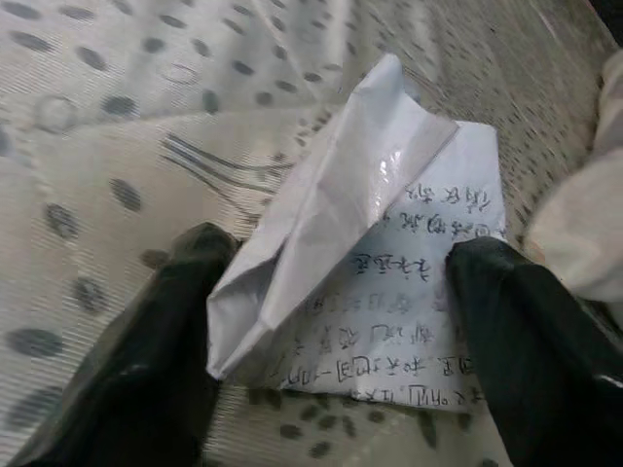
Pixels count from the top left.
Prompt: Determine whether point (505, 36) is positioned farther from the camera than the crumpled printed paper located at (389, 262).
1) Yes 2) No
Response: 1

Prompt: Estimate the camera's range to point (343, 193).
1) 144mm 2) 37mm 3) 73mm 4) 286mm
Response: 3

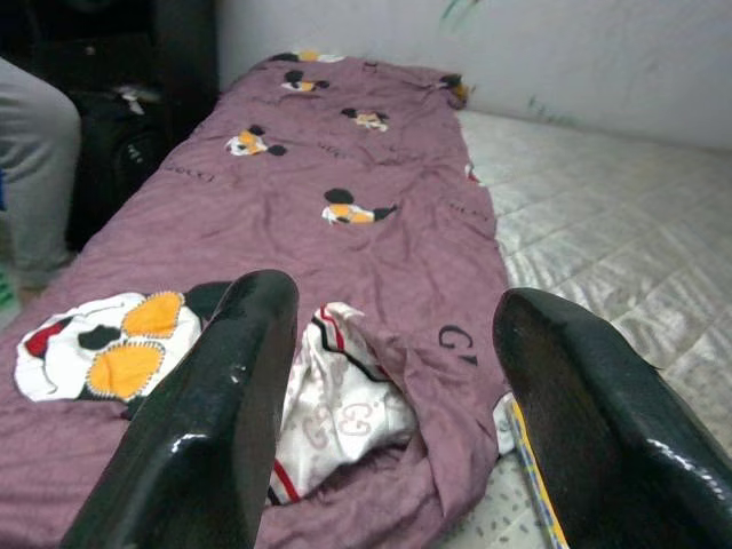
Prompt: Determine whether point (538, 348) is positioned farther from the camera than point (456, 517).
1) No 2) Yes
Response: 1

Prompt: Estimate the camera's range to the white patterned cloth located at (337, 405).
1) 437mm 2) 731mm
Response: 1

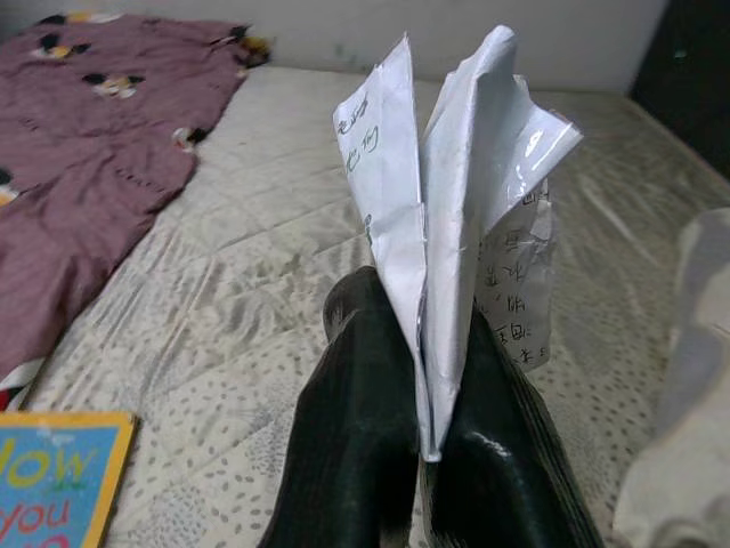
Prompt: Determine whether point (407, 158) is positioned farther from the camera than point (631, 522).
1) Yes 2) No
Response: 2

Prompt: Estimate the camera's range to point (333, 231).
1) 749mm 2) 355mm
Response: 1

